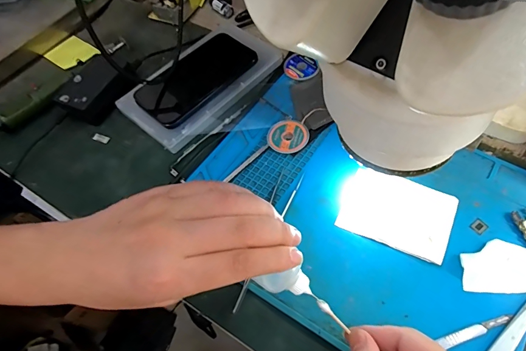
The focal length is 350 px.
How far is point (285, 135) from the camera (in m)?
0.396
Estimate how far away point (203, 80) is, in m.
0.429
